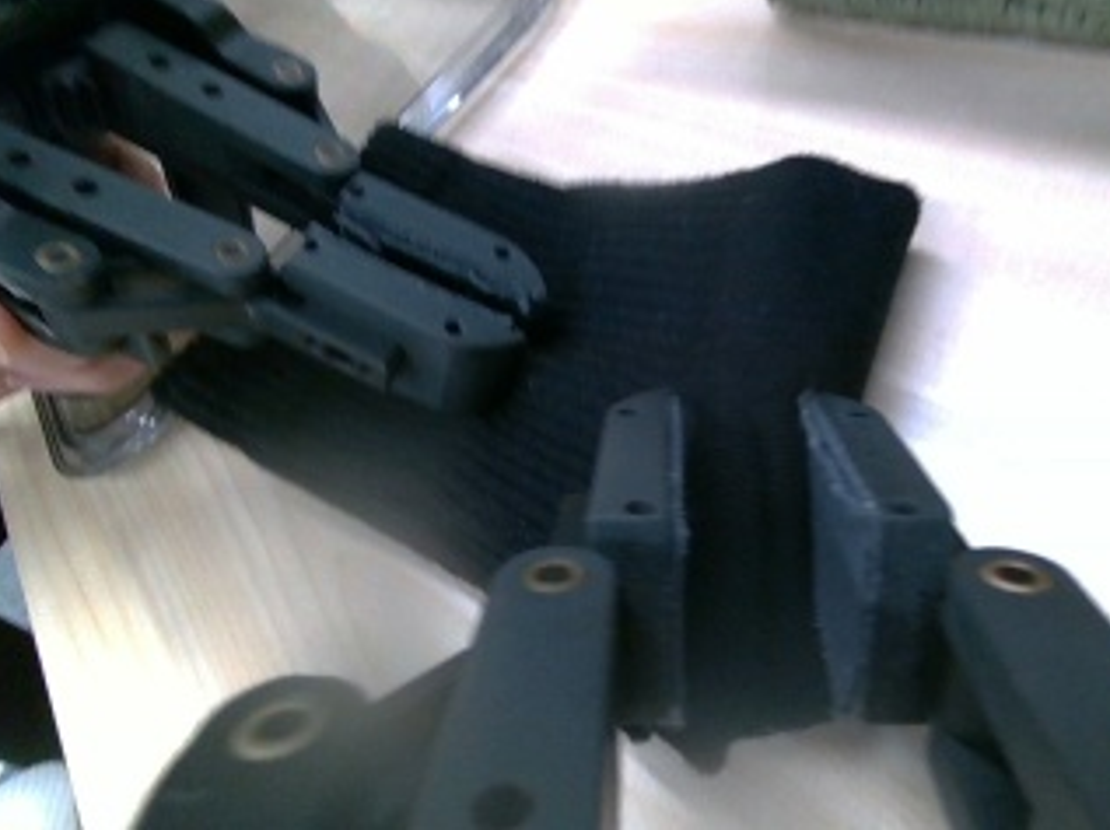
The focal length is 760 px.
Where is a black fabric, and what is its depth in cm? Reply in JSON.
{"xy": [719, 278], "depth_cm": 12.7}
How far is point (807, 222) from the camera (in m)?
0.119
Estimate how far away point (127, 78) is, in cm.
13.3
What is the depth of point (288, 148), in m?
0.136
